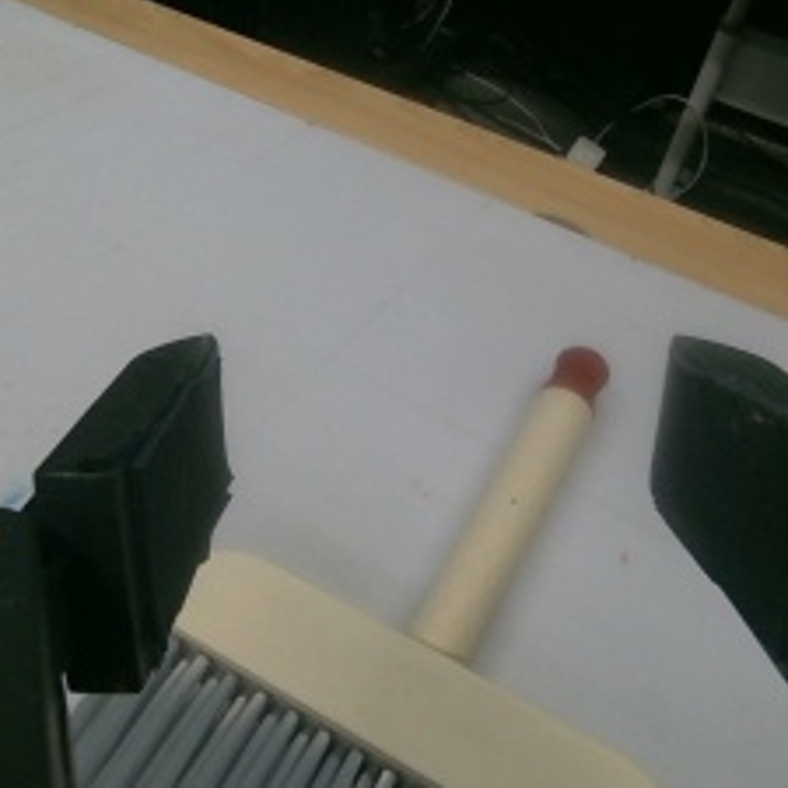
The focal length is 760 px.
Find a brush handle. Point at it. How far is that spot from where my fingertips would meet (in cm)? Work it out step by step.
Where the fingertips would meet: at (440, 411), depth ~ 11.2 cm
Brush handle: at (457, 614), depth ~ 23.2 cm
Ahead = object depth - fingertip depth = 23.2 - 11.2 = 12.0 cm
Right of the fingertips ~ 1.5 cm
Down from the fingertips ~ 6.9 cm
Straight-line distance = sqrt(ahead**2 + right**2 + down**2) = sqrt(12.0**2 + 1.5**2 + 6.9**2) = 13.9 cm
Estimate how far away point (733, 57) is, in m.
1.45
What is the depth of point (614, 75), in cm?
168.0
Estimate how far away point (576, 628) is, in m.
0.24
